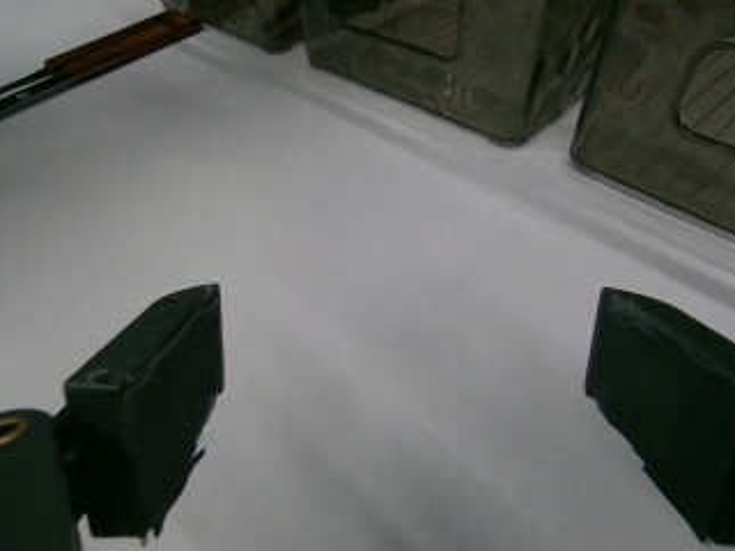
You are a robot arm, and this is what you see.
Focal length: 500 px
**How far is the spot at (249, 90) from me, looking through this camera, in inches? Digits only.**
11.2

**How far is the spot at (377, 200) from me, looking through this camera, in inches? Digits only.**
8.3

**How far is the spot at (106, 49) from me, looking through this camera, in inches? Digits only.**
12.8

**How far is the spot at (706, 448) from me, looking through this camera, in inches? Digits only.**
2.7

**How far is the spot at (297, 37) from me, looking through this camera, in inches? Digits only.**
12.5

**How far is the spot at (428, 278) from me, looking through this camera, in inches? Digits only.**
7.0

